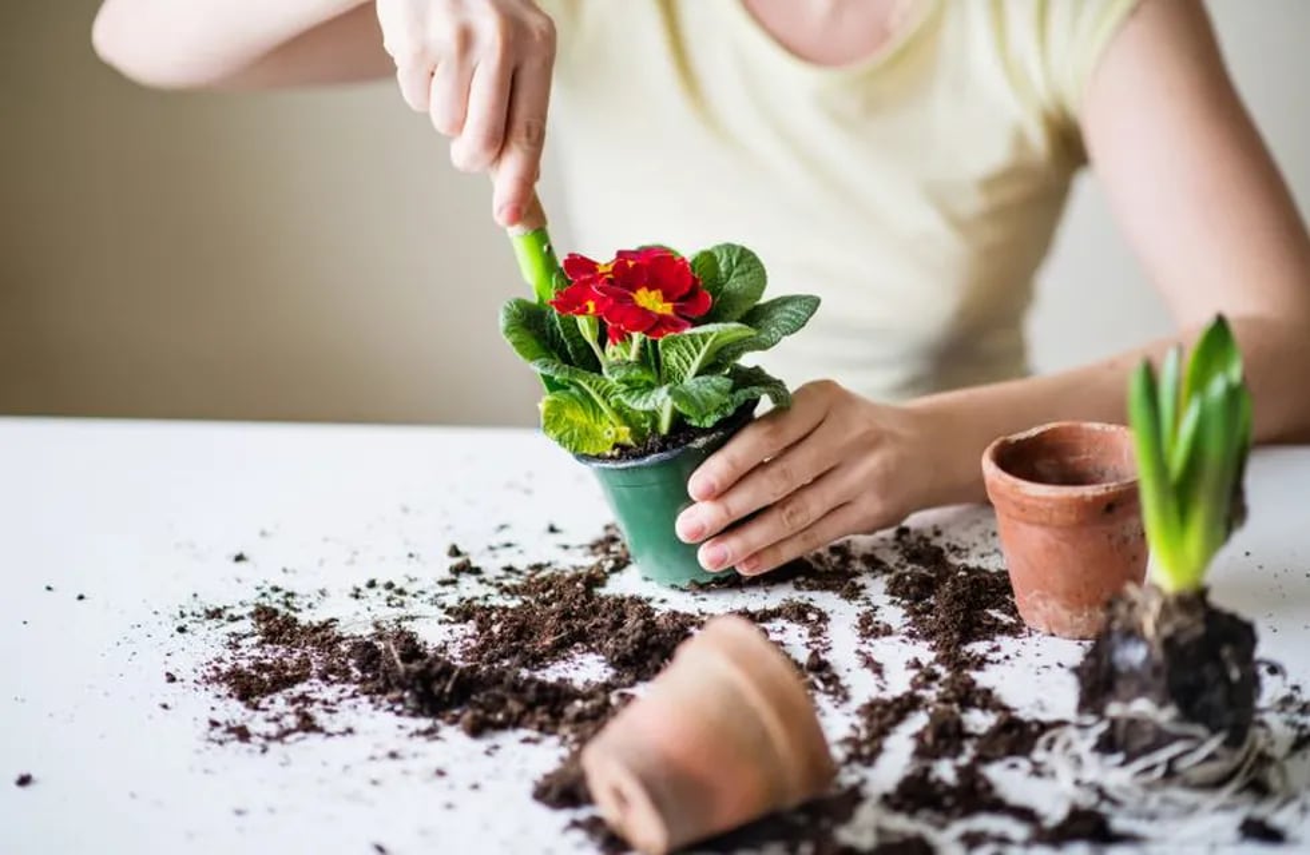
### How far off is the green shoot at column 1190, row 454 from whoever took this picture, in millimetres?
It's 960 mm away.

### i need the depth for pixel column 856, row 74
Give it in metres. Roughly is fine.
Its depth is about 1.46 m.

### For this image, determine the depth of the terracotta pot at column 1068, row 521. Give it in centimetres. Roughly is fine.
It's roughly 107 cm from the lens.

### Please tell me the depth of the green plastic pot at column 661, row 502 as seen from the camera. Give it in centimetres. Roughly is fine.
Maybe 117 cm.

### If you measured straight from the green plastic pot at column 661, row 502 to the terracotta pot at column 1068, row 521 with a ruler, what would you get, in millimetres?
About 231 mm, straight-line.

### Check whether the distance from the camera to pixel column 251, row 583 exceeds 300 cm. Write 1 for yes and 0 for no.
0

